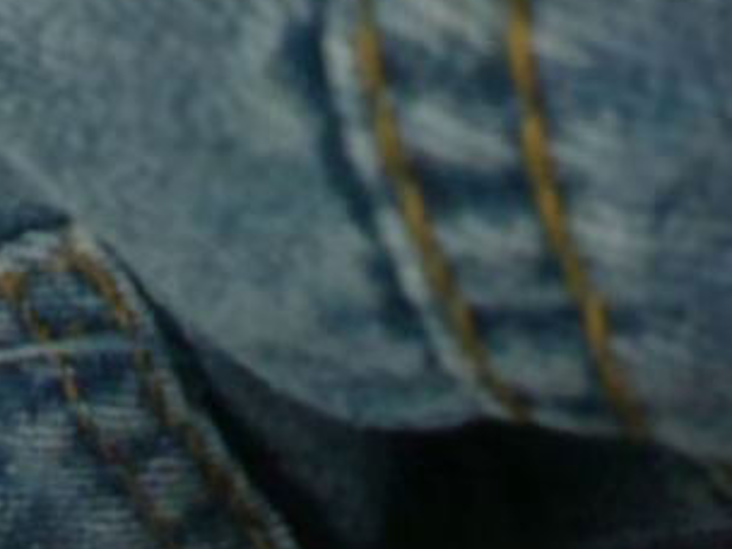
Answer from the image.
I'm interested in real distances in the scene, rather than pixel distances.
Q1. Any idea how far the point at 99,282 is from the point at 251,441?
A1. About 1.5 cm

Q2. How much distance separates the camera from the point at 140,439?
A2. About 9.9 cm

Q3. How far would I have to move to get from the point at 140,439 to the point at 109,355 in a straight line?
A3. About 0.6 cm

Q4. How far back from the lens is the point at 99,282?
A4. About 10.0 cm

Q5. What depth does the camera see the point at 75,398 at?
A5. About 9.9 cm

